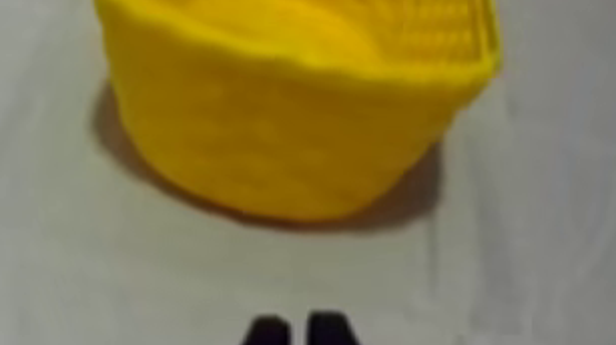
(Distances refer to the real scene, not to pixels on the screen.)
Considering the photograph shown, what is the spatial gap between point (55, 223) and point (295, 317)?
118mm

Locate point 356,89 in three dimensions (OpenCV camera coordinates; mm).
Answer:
(19, -32, 301)

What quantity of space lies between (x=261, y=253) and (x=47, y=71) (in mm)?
166

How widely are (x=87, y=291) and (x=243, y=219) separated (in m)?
0.09

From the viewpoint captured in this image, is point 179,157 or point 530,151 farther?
point 530,151

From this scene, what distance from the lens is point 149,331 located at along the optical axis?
318 mm

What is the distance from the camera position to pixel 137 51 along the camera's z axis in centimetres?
30.9

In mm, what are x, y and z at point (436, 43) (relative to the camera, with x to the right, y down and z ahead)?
(72, -73, 430)

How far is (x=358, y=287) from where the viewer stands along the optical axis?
360 mm

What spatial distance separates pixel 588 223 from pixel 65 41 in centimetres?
32.1

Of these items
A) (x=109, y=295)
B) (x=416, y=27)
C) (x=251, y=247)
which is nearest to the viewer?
(x=109, y=295)

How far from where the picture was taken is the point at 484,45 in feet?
1.15

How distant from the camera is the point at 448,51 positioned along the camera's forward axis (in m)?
0.41

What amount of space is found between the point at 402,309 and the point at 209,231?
3.80 inches

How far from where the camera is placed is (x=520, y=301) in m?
0.38

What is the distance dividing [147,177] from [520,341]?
0.20 metres

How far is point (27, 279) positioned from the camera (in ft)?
1.05

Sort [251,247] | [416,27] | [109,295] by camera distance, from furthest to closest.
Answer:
[416,27], [251,247], [109,295]

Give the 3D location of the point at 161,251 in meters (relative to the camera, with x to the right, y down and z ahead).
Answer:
(-0.066, 0.036, 0.349)

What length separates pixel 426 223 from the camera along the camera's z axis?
400 mm

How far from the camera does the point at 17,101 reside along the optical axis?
0.39 metres

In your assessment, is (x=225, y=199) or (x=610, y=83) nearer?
(x=225, y=199)

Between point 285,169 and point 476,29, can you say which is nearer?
point 285,169
